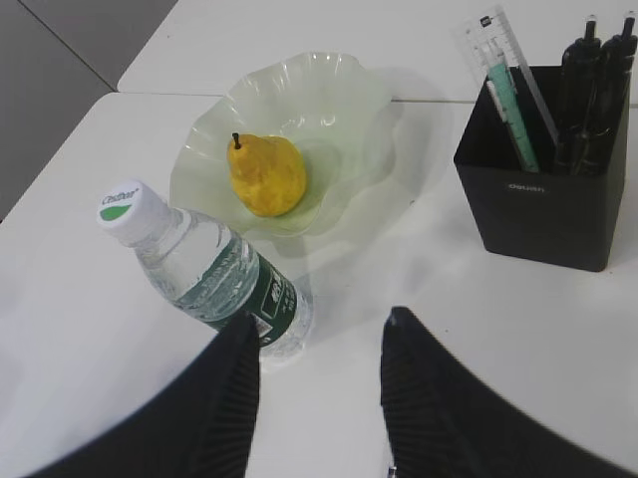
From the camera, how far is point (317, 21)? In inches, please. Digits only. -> 24.3
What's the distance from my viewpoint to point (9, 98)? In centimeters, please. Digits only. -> 112.3
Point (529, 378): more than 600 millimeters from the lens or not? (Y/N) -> N.
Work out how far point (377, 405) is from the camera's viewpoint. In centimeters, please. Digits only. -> 32.4
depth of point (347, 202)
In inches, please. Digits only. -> 16.9
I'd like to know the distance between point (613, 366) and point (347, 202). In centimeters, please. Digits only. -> 23.0
